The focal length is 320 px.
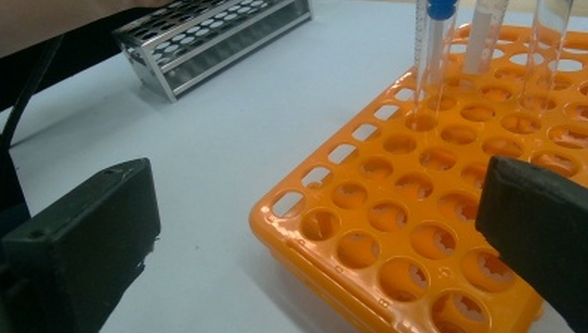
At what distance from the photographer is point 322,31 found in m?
0.435

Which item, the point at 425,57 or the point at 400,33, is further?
the point at 400,33

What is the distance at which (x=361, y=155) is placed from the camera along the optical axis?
0.595 feet

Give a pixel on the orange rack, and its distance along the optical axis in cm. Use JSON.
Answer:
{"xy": [425, 216], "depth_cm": 14.5}

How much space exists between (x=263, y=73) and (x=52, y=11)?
210 mm

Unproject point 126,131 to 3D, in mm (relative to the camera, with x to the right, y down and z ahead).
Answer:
(-188, -39, 362)

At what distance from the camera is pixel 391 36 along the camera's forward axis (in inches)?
15.13

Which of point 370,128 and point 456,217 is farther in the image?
point 370,128

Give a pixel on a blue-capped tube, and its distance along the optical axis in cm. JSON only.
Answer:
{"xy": [434, 45], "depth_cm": 16.1}

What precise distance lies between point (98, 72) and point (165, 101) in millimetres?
209

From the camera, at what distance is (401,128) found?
0.189m

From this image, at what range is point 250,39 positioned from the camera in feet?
1.390

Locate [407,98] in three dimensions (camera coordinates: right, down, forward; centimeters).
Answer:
(7.5, -4.4, 21.3)

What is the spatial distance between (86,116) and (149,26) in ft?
0.470

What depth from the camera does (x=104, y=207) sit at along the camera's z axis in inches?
2.63

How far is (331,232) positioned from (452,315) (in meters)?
0.060

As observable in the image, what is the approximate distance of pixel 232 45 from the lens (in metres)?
0.411

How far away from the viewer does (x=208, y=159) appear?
29.2 centimetres

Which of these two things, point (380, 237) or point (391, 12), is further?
point (391, 12)
